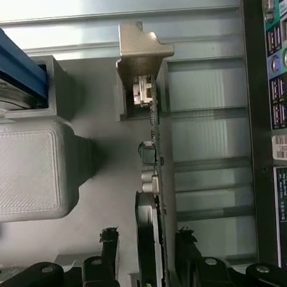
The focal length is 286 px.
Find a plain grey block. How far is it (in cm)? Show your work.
Pixel: (20, 170)
Edges: (27, 121), (33, 219)
Apparent size = sqrt((33 - 27)^2 + (219 - 121)^2) = 98 px
Physical size: about 2.8 cm
Distance from the camera = focal length * physical size / apparent size = 286 * 2.8 / 98 = 8.2 cm
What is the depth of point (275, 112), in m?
0.20
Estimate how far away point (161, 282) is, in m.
0.15
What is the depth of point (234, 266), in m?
0.23
